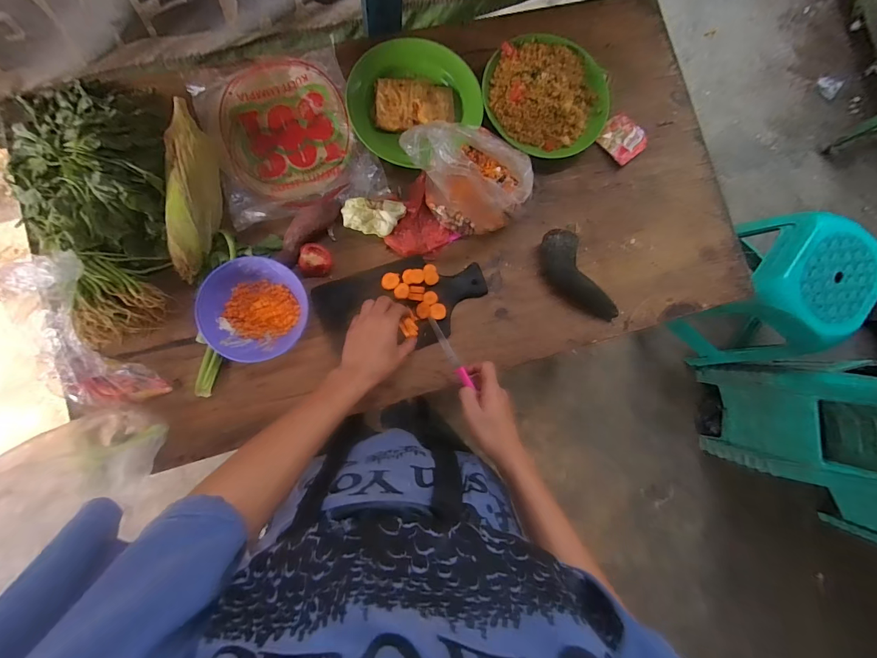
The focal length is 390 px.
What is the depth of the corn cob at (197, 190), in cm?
56.5
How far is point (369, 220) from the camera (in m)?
0.57
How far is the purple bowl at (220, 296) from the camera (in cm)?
57.0
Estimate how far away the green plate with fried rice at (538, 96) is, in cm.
65.4
